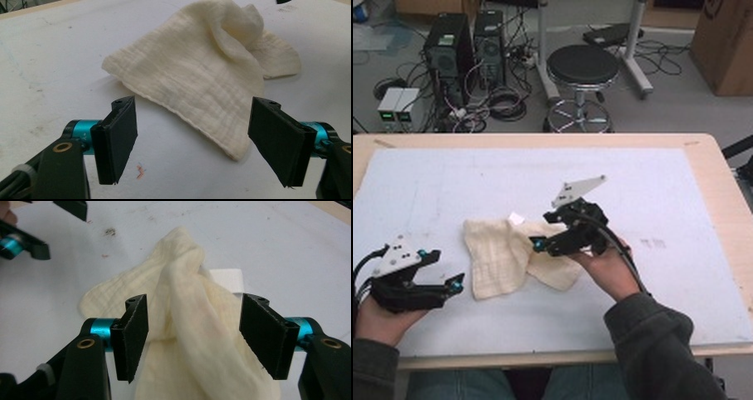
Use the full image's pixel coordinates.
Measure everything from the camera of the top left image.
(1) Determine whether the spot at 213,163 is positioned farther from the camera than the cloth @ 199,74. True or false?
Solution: false
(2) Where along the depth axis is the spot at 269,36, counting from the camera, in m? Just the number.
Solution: 0.278
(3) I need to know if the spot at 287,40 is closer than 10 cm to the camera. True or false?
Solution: false
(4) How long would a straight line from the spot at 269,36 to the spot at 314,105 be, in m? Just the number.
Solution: 0.127
